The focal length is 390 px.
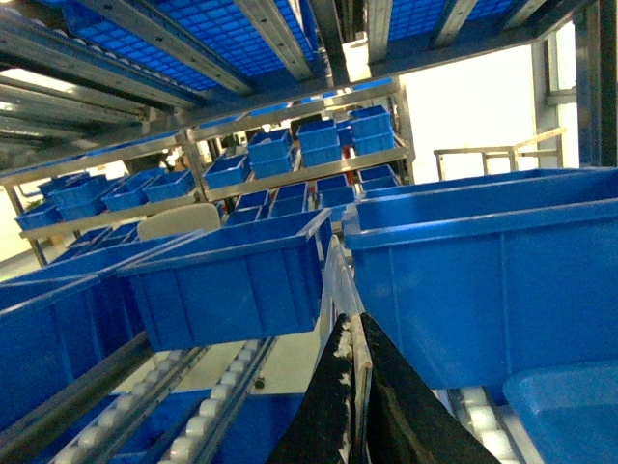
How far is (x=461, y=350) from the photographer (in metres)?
0.378

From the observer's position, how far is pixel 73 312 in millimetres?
636

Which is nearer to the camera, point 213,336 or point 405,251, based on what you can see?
point 405,251

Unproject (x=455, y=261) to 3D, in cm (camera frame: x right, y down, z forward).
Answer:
(12.4, 2.0, 35.8)

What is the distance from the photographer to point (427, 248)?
1.170ft

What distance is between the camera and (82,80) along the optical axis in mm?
689

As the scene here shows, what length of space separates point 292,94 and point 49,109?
1.654 feet

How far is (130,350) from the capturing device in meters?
0.716

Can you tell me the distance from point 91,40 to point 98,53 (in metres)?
0.033

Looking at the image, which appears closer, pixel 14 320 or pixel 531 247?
pixel 531 247

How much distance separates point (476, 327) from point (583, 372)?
10.5 centimetres

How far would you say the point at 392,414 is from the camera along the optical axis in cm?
6.8

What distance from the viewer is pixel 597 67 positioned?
73.2cm

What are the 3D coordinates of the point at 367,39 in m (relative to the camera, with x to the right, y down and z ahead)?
(0.093, -0.392, 0.758)

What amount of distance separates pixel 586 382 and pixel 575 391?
15mm

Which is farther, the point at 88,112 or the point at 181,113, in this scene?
the point at 181,113

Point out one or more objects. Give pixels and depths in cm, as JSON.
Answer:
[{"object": "rollers", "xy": [208, 417], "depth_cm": 47.4}]

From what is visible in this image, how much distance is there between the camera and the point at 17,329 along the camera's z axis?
54.5 cm
